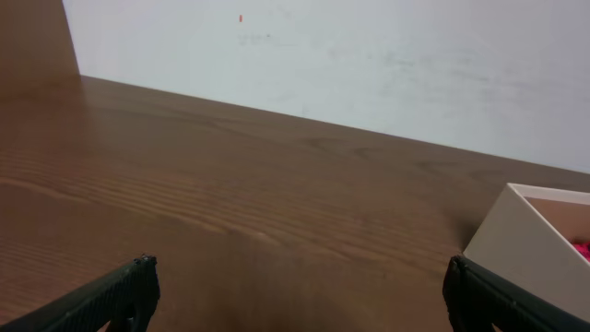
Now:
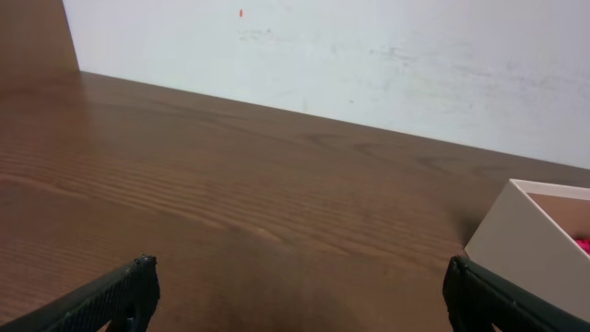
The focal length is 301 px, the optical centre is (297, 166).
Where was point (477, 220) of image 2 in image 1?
[475, 224]
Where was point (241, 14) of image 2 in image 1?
[241, 19]
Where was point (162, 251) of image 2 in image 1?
[161, 254]
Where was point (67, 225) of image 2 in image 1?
[67, 229]
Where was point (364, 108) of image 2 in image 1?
[363, 112]
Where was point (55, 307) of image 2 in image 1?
on the gripper
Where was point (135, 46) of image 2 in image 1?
[136, 51]
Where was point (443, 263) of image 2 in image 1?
[442, 267]
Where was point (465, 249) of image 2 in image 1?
[463, 253]
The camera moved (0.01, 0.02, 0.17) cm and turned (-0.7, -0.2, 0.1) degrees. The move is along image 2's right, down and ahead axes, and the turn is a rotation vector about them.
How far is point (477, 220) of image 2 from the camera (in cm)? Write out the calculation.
In image 1: (475, 224)
Lens distortion: small
Without the rotation = (475, 224) rotated by (0.7, 0.2, -0.1) degrees = (476, 220)
Disparity in x = 476 − 477 = -1 px, too small to triangulate
Estimated depth ≈ 40.1 cm
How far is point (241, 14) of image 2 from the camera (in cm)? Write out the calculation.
In image 1: (241, 19)
Lens distortion: small
Without the rotation = (241, 19) rotated by (0.7, 0.2, -0.1) degrees = (241, 15)
Disparity in y = 15 − 14 = 1 px, too small to triangulate
Estimated depth ≈ 54.3 cm
